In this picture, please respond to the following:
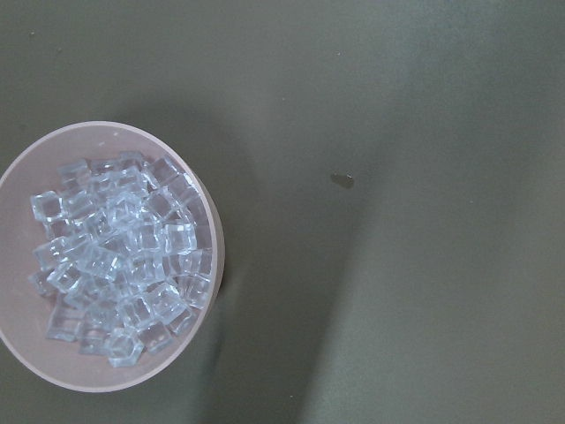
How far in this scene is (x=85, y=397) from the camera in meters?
0.402

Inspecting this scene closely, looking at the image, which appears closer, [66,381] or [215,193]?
[66,381]

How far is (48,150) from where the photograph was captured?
329 mm

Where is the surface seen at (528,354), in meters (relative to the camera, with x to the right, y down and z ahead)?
(0.197, 0.116, 0.327)

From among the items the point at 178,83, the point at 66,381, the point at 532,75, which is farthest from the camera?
the point at 178,83

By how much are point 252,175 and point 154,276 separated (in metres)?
0.126

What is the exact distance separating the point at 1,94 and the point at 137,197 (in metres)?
0.244

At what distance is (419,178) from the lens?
0.352m

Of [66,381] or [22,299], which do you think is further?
[22,299]

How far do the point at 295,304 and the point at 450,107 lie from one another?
0.219 meters

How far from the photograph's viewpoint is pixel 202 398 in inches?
14.87

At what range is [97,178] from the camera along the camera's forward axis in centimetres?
35.1

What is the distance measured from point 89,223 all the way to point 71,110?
0.496ft

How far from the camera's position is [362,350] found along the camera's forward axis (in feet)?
1.159

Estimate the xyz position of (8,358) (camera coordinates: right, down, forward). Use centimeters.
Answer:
(-28.6, 15.3, 42.2)

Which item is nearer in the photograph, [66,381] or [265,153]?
[66,381]

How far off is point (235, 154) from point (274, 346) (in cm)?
18.1

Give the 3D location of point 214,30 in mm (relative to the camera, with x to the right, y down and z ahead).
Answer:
(-67, -176, 398)

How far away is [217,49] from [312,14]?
96 mm

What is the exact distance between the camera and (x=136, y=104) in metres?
0.411

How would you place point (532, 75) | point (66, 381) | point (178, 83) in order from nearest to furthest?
point (66, 381) → point (532, 75) → point (178, 83)

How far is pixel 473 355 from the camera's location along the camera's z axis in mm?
335

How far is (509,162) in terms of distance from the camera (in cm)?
33.9
